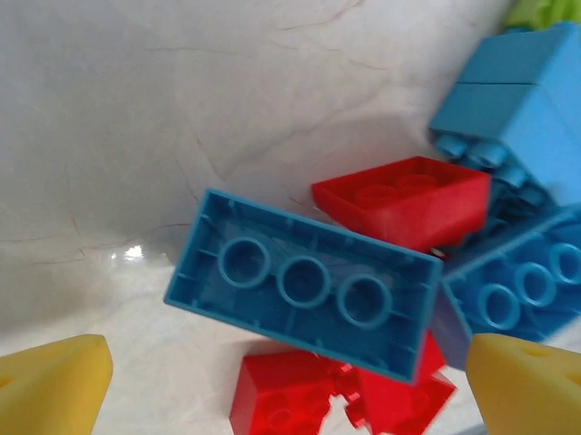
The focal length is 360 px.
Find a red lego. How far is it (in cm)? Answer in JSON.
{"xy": [420, 204], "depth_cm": 10.3}
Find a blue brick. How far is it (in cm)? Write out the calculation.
Location: (343, 294)
Edge pixels: (188, 244), (428, 322)
Apparent span = √((428 - 188)² + (322 - 244)²) = 252 px
Physical span ≈ 6.3 cm
Distance from the camera = focal length × physical span / apparent span = 360 × 6.3 / 252 = 9.0 cm
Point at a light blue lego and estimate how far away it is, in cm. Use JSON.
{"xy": [513, 285], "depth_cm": 11.1}
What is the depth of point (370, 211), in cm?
9.7
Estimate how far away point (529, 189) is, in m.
0.13
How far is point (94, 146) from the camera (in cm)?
9.2
